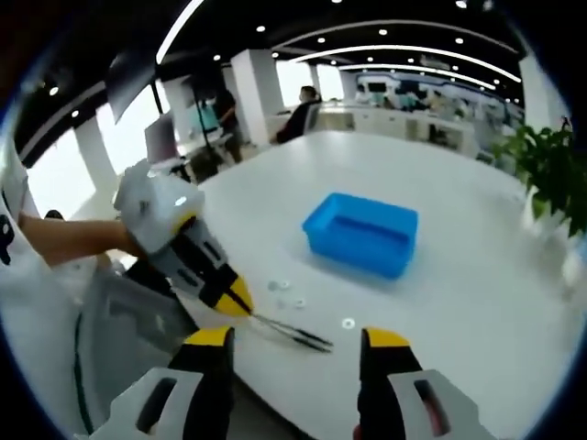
Input: How far is the point at [346, 110] from the point at [260, 256], in millimeters? Digits only.
Output: 3004
Input: Estimate the camera's range to the point at [422, 134]. Answer in millimeters. Digits only.
Output: 3002
Input: As seen in the photo, which lies farther from the camera: the point at [162, 168] or the point at [346, 110]?
Output: point at [346, 110]
Input: Work out which of the point at [445, 170] and the point at [429, 134] is closer to the camera.
Output: point at [445, 170]
Input: Which of the point at [260, 256] and the point at [250, 168] is at the front, depth-wise?
Output: point at [260, 256]
Input: Please give distance of the point at [162, 168] from the point at [250, 168]. Answer in millimeters. Digits only.
Output: 423
